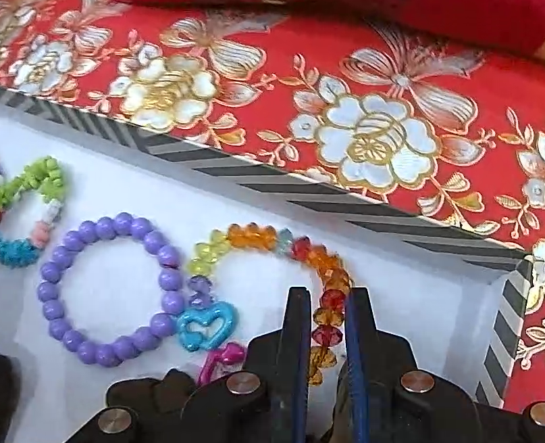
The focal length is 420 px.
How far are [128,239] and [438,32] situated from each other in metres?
0.177

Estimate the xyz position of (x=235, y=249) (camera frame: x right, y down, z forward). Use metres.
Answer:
(-0.015, 0.011, 0.163)

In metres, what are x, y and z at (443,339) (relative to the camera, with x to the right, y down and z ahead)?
(0.061, 0.044, 0.139)

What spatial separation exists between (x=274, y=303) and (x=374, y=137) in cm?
8.3

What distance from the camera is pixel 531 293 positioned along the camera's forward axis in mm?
140

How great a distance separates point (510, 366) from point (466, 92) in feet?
0.432

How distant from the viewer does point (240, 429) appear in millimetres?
70

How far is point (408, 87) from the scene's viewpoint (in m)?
0.181

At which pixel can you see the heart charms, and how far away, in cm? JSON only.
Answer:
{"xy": [206, 326], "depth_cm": 15.1}

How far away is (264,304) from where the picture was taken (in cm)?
15.4

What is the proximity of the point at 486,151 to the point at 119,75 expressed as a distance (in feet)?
0.642

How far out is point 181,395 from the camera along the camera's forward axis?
0.427 ft

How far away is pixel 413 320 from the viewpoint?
0.143 meters

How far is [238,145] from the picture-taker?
185mm

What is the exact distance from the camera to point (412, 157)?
16.9 centimetres

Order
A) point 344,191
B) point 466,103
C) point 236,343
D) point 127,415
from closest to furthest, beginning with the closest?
point 127,415 → point 344,191 → point 236,343 → point 466,103

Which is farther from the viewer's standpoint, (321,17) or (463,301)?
(321,17)

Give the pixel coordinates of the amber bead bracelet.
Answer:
(279, 243)

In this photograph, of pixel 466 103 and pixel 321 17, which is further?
pixel 321 17
